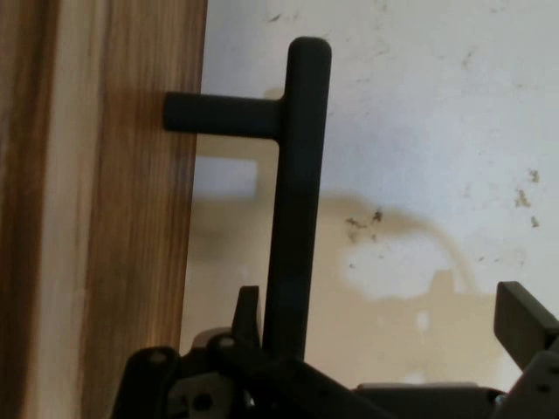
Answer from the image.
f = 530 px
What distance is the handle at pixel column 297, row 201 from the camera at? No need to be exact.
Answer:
Estimated at 17 centimetres.
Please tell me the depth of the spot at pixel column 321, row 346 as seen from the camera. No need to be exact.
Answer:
The depth is 25 centimetres.
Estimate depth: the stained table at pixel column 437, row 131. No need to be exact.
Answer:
Its depth is about 24 centimetres.
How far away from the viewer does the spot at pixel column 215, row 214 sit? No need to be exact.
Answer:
Depth: 25 centimetres.
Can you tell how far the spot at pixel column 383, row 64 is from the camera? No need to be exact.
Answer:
24 centimetres, roughly.
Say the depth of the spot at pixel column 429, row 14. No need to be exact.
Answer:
It's roughly 24 centimetres from the lens.
